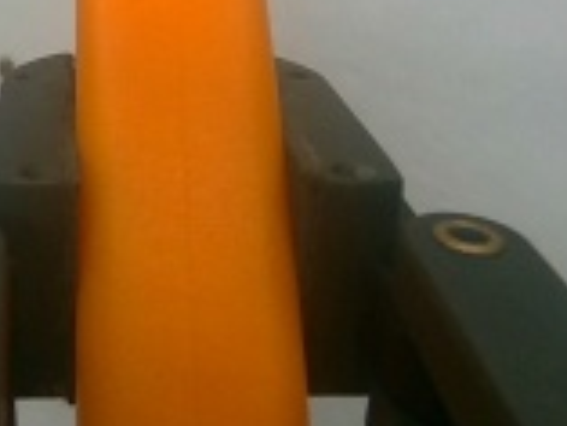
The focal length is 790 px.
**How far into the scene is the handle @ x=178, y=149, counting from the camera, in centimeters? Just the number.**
7.2

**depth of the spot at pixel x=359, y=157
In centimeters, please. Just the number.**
8.2

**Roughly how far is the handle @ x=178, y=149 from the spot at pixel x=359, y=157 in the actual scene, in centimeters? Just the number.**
1.9

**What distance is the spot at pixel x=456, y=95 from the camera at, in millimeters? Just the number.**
209

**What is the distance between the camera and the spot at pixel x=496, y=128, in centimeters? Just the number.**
20.5

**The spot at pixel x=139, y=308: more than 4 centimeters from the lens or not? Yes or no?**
Yes

